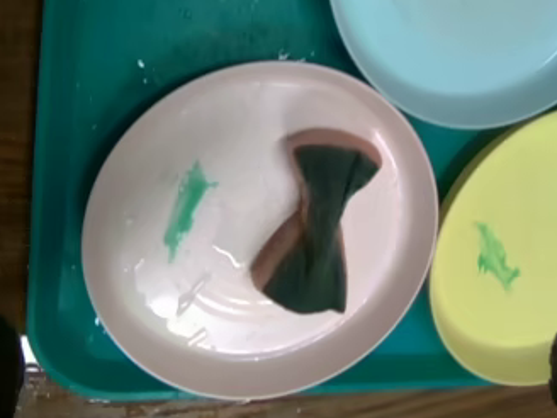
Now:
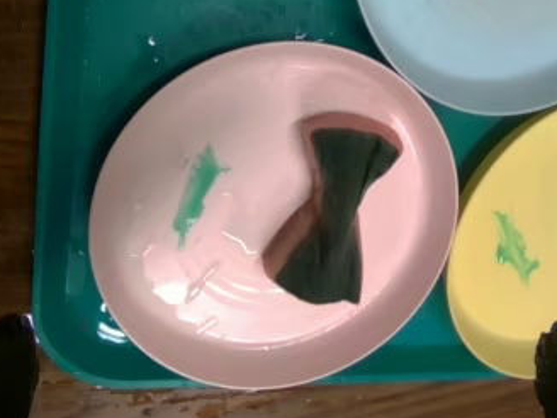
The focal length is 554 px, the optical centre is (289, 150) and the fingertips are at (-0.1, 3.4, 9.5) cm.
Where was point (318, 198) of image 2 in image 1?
[304, 211]
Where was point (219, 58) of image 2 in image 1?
[206, 78]
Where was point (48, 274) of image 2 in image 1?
[42, 289]
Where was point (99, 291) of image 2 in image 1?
[92, 305]
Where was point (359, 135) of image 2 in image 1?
[340, 150]
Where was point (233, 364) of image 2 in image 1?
[224, 375]
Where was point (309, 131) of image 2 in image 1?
[293, 147]
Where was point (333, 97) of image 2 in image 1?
[315, 114]
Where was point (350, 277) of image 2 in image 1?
[336, 287]
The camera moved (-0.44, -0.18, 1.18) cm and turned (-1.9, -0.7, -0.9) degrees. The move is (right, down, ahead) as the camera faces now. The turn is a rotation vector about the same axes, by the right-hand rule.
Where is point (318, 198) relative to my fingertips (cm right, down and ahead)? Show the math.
In image 1: (304, 211)
Lens distortion: small
Corrected for the turn = (304, 211) rotated by (1.9, 0.7, 0.9) degrees = (310, 193)
Shift in x = 310 - 318 = -8 px, too small to triangulate
Estimated depth ~ 27.6 cm
Right of the camera = (x - centre x) * depth / focal length = (318 - 289) * 27.6 / 554 = 1.4 cm
Down from the camera = (y - centre y) * depth / focal length = (198 - 150) * 27.6 / 554 = 2.4 cm
From the fingertips = (right, down, depth) - fingertips = (1.4, 2.4, 27.6) - (-0.1, 3.4, 9.5) = (1.5, -1.0, 18.1) cm
Between the fingers? no
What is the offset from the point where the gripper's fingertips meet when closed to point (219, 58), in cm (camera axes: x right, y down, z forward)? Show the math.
In image 1: (206, 78)
Lens distortion: small
Corrected for the turn = (206, 78) rotated by (1.9, 0.7, 0.9) degrees = (214, 58)
Shift in x = 214 - 219 = -5 px, too small to triangulate
Estimated depth ~ 24.7 cm
Right of the camera = (x - centre x) * depth / focal length = (219 - 289) * 24.7 / 554 = -3.1 cm
Down from the camera = (y - centre y) * depth / focal length = (58 - 150) * 24.7 / 554 = -4.1 cm
From the fingertips = (right, down, depth) - fingertips = (-3.1, -4.1, 24.7) - (-0.1, 3.4, 9.5) = (-3.0, -7.5, 15.2) cm
Between the fingers? no
